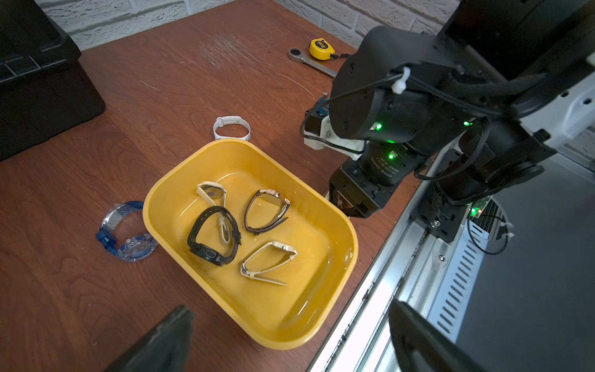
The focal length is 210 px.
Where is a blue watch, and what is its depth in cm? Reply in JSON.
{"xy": [139, 245], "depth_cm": 25.4}
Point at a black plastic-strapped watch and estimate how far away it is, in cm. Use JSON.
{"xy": [205, 252], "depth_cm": 26.8}
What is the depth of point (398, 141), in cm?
18.0
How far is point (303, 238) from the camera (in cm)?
30.6
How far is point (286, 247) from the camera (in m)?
0.278
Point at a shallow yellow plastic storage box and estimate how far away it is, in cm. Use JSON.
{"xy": [279, 314], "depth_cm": 25.8}
